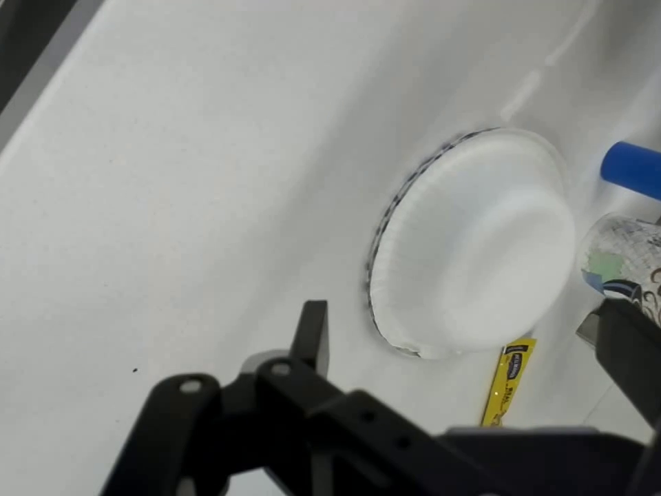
Answer this for the image: pixel (x=471, y=399) closer to the camera than pixel (x=208, y=181)? True or false?
false
Who's farther from the camera here, pixel (x=551, y=89) or pixel (x=294, y=220)?
pixel (x=551, y=89)
Given pixel (x=271, y=67) and pixel (x=591, y=404), return the one farther from the camera.
pixel (x=591, y=404)
Please tell me the depth of pixel (x=189, y=48) as seen from the camera. [inches] A rough figure will do.
7 inches
How far does pixel (x=208, y=181) sit from pixel (x=591, y=404) in inches? A rough figure will do.
21 inches
